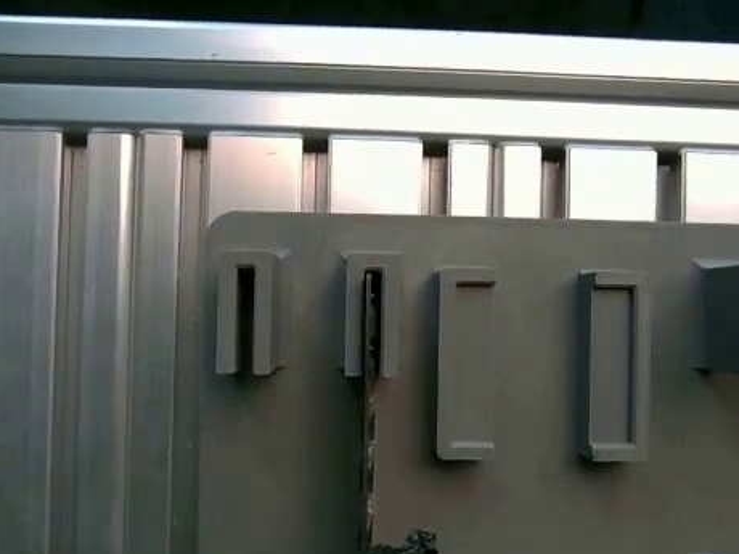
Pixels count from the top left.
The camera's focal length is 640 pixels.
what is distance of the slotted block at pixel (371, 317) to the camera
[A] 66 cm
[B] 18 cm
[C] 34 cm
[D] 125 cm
[B]
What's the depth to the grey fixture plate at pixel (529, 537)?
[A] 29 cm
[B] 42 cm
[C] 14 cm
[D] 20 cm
[D]
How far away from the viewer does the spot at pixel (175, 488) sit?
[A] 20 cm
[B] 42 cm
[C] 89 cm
[A]
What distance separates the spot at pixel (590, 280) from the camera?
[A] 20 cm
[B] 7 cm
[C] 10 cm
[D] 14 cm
[A]
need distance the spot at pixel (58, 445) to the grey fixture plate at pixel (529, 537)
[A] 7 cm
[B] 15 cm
[B]
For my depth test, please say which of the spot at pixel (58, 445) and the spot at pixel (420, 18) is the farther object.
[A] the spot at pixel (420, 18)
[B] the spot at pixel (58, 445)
[A]
